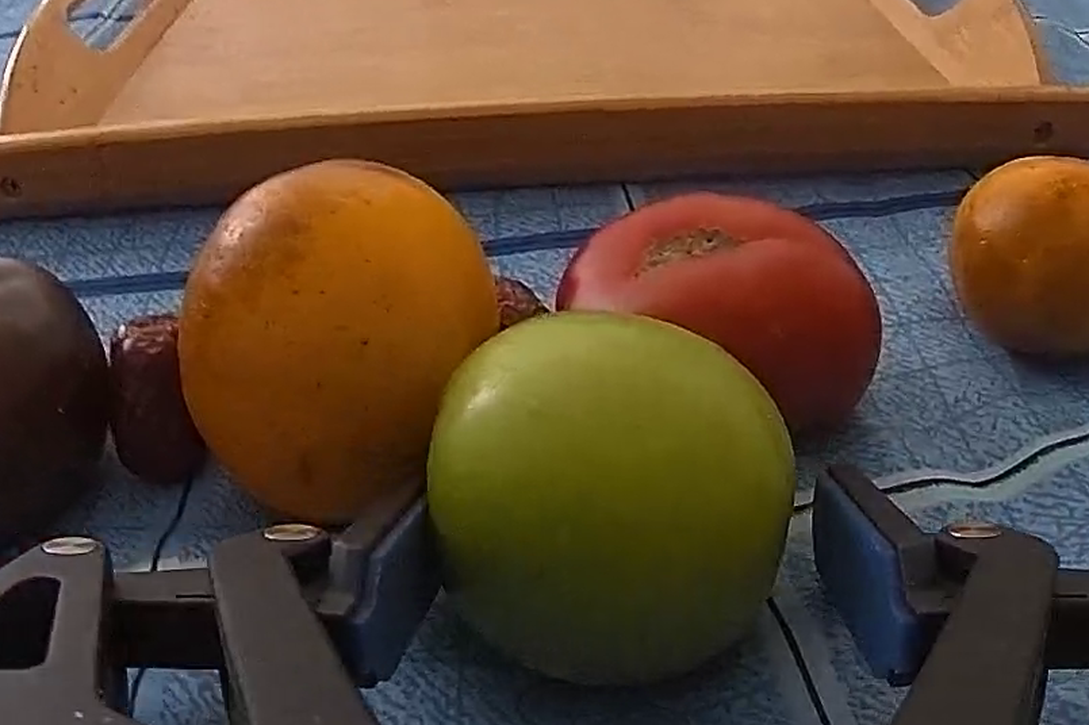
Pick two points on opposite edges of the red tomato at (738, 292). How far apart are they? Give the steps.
Physical size ≈ 6.2 cm
Edges: (610, 223), (875, 367)
Size in pixels = √((875 - 610)² + (367 - 223)²) = 302 px
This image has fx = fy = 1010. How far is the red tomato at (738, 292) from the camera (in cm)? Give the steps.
Depth = focal length · physical size / size in pixels = 1010 · 6.2 / 302 = 20.7 cm
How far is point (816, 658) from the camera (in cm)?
15.5
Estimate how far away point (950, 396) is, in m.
0.212
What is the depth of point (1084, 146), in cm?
30.6
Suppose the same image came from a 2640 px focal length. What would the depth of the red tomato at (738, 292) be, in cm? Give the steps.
Depth = focal length · physical size / size in pixels = 2640 · 6.2 / 302 = 54.2 cm
